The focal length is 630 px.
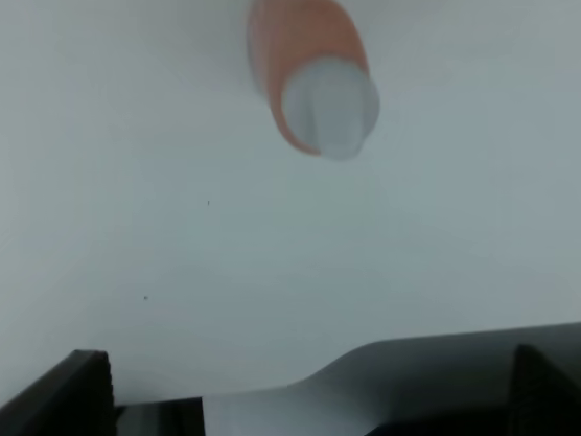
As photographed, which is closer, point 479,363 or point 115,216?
point 115,216

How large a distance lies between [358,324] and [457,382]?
0.242 ft

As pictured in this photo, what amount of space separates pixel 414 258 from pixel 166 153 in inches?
5.34

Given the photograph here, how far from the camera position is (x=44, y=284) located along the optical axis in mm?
297

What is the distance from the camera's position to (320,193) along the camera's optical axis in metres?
0.302

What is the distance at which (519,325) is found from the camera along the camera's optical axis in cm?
35.3

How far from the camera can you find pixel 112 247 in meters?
0.295

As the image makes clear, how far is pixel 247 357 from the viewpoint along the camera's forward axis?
33.2cm

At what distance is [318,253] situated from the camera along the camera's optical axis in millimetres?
315

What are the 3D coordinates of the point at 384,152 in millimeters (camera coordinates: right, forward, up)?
(44, 299, 31)

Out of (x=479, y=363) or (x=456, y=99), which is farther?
(x=479, y=363)

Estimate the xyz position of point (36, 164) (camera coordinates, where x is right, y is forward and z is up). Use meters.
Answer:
(-0.109, 0.274, 0.023)

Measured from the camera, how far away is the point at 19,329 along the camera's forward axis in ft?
0.999

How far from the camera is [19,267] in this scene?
29.2 cm

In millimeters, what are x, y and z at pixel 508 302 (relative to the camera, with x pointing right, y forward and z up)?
(118, 346, -46)

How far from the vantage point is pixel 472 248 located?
0.328 metres

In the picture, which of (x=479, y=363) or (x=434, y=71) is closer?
(x=434, y=71)

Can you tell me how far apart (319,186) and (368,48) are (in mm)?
67

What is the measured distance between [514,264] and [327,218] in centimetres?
10.7

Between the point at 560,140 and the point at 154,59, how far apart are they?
0.645 feet

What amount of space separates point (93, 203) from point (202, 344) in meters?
0.092
